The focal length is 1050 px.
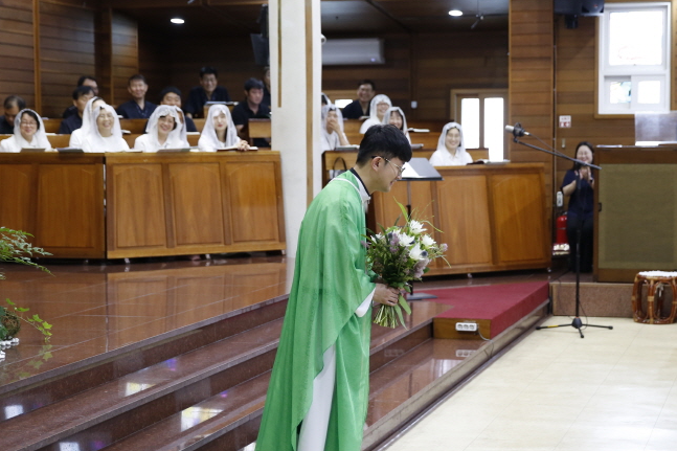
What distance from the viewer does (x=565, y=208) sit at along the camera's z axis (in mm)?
10765

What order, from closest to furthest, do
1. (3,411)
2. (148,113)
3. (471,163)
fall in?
1. (3,411)
2. (471,163)
3. (148,113)

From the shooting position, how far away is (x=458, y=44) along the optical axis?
15911mm

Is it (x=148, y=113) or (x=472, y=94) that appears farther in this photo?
(x=472, y=94)

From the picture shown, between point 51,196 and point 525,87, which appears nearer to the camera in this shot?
point 51,196

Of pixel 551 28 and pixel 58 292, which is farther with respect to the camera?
pixel 551 28

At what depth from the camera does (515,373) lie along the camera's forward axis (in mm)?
6767

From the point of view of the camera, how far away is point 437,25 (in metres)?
15.3

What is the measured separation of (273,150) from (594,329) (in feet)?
10.2

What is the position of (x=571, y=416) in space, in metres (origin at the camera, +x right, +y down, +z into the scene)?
(1.25, 1.03, 5.57)

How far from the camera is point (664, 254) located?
29.7 ft

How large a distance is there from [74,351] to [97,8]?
9873 mm

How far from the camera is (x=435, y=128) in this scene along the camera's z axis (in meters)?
14.3

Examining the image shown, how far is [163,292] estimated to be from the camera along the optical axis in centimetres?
666

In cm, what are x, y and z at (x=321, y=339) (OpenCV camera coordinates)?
(-6, 41, 373)

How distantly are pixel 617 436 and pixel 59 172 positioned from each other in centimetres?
512

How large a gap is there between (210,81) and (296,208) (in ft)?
11.1

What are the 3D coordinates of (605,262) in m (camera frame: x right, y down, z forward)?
(2.36, 0.32, 9.20)

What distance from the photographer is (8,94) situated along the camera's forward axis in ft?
38.8

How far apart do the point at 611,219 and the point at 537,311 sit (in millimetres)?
1162

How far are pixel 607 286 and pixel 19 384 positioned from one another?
20.6 feet

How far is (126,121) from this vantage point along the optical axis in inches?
432

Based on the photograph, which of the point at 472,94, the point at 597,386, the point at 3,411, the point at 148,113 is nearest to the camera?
the point at 3,411
